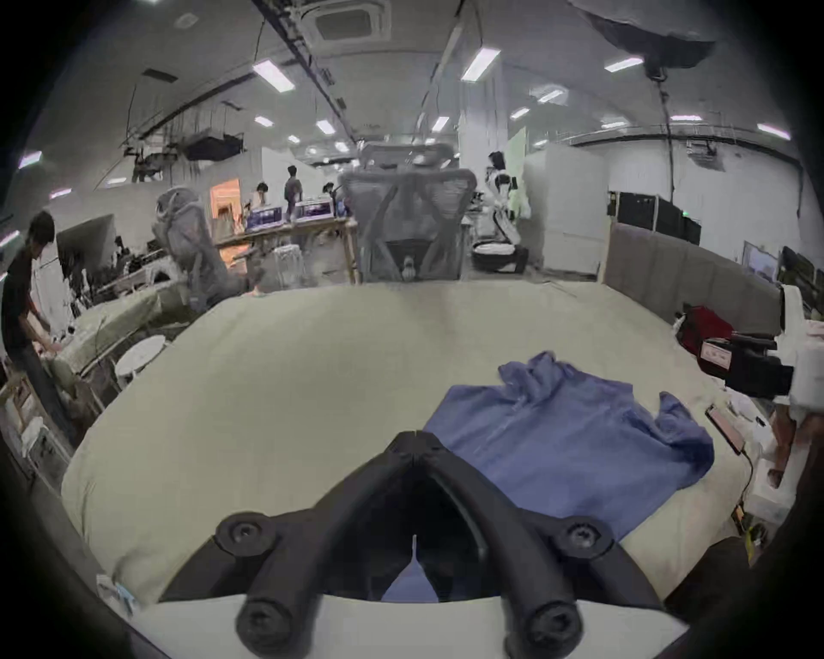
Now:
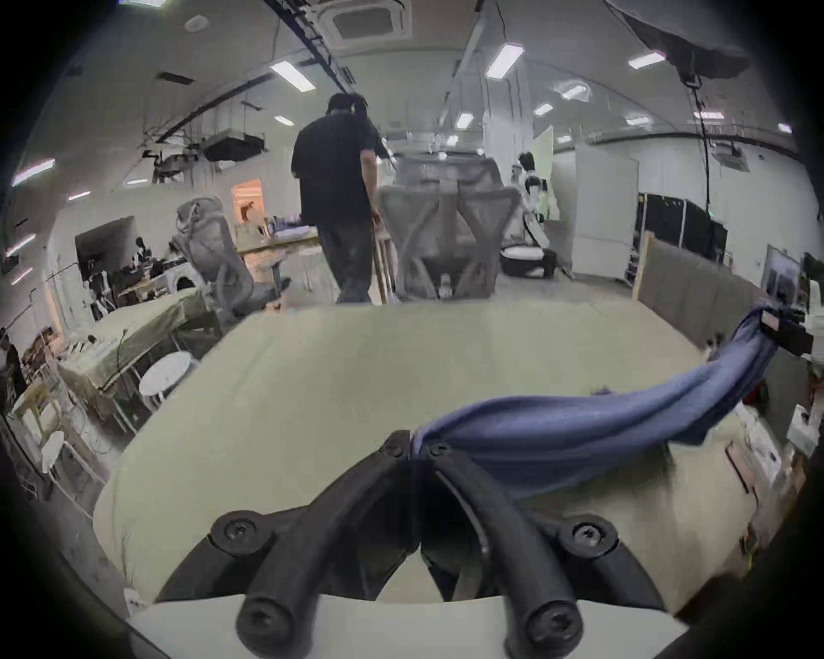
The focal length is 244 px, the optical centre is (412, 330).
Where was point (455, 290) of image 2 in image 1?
[419, 271]
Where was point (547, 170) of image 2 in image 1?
[518, 170]
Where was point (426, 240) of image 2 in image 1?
[389, 225]
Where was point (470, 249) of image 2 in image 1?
[431, 232]
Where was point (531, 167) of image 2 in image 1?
[502, 167]
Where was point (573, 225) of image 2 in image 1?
[544, 222]
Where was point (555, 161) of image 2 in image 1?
[527, 161]
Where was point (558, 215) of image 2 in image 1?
[529, 213]
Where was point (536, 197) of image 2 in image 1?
[507, 195]
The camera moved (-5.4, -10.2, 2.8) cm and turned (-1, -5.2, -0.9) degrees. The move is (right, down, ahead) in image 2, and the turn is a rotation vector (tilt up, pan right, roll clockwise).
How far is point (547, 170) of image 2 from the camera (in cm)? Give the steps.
Same point in image 1: (518, 170)
Lens distortion: too large to triangulate
Depth by eye ≈ 272.1 cm
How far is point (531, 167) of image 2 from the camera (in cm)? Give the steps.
Same point in image 1: (502, 167)
Lens distortion: too large to triangulate
Depth by eye ≈ 223.8 cm
